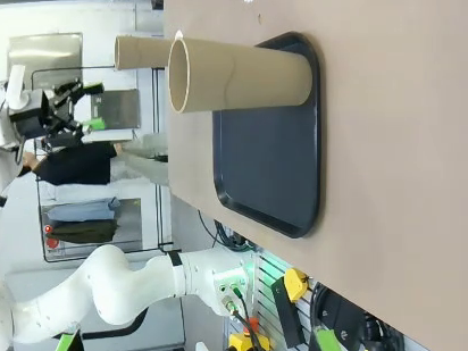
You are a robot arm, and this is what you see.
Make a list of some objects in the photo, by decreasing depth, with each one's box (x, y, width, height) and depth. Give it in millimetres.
- beige cup: [115, 36, 57, 34], 897 mm
- yellow plastic part: [284, 268, 24, 34], 794 mm
- black tray: [212, 32, 109, 205], 596 mm
- beige cup: [168, 39, 144, 73], 405 mm

